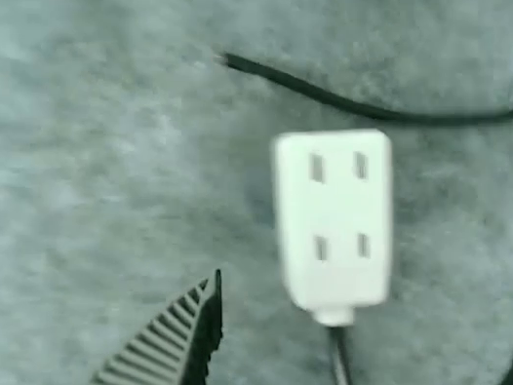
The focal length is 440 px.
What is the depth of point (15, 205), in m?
0.131
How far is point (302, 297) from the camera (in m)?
0.127
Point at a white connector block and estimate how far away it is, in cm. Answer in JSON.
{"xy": [332, 176], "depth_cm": 11.9}
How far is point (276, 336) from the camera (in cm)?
14.9
